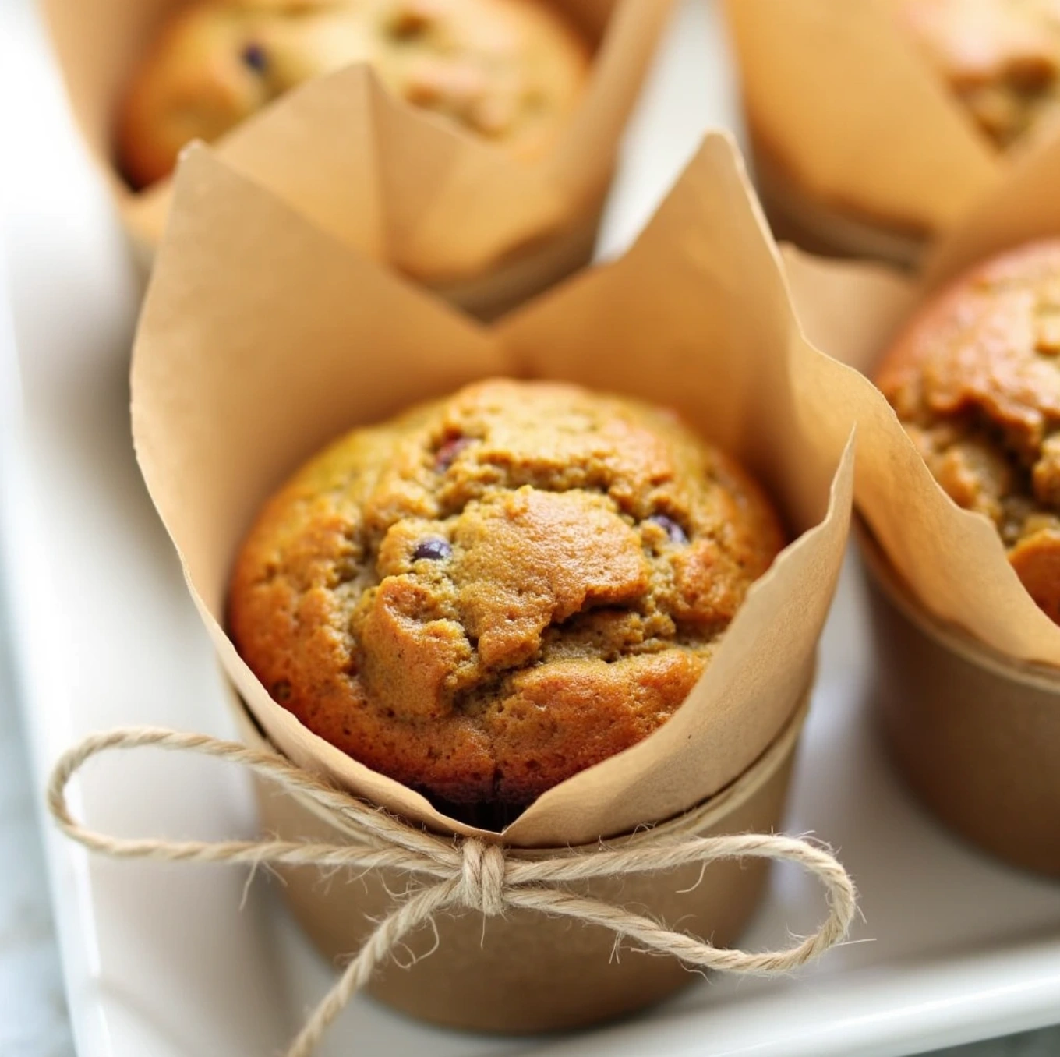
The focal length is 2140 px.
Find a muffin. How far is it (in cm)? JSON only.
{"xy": [499, 585], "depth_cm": 24.7}
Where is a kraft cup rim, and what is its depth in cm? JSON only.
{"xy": [644, 831], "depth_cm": 24.0}
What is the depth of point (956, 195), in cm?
32.1
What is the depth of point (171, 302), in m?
0.264
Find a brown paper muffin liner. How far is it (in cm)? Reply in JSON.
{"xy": [614, 823], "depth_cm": 23.8}
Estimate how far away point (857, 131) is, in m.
0.323
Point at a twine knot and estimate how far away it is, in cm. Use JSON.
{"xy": [482, 877], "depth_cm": 23.2}
